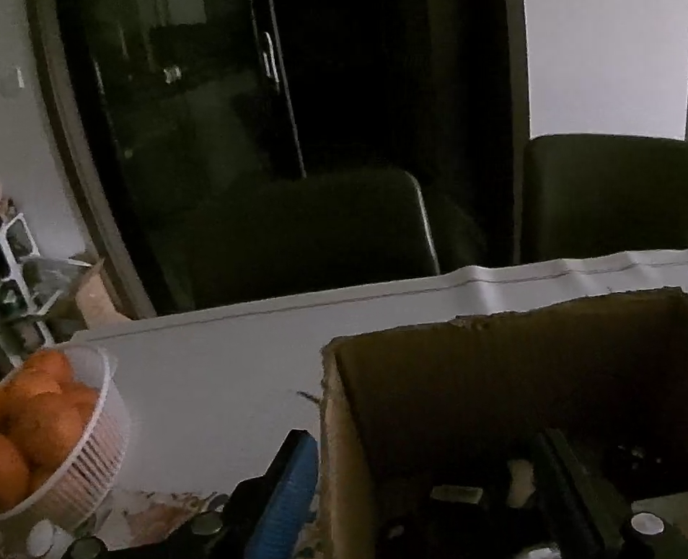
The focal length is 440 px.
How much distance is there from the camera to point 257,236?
0.638m

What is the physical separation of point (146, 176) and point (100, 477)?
4.510ft

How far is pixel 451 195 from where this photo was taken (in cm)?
159.2

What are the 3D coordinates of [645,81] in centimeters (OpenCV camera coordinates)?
(92.3, -67.7, 108.4)

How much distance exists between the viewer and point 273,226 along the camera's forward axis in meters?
0.633

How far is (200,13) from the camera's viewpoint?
119.6cm

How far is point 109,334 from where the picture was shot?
62.4 centimetres

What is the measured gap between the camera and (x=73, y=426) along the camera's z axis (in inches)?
13.21

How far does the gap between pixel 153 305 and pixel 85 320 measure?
359 mm

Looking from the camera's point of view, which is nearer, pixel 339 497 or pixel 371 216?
pixel 339 497

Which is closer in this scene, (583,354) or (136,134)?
(583,354)

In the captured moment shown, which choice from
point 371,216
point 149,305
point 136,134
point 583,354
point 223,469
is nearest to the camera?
point 583,354

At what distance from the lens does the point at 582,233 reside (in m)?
0.674

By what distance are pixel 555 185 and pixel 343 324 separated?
43.9 centimetres

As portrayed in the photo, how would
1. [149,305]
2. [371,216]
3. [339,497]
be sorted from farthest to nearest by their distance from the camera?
1. [149,305]
2. [371,216]
3. [339,497]

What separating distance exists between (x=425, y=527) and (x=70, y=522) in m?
0.339

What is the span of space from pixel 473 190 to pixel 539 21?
69.7cm

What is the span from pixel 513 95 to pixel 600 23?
37.9 cm

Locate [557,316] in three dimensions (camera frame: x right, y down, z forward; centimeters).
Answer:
(12.2, 2.0, 23.4)

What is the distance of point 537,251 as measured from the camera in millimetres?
705

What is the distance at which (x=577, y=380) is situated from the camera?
0.260m

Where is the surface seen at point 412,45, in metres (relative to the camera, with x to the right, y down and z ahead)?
(0.190, -0.775, 1.309)

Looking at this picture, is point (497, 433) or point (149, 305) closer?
point (497, 433)
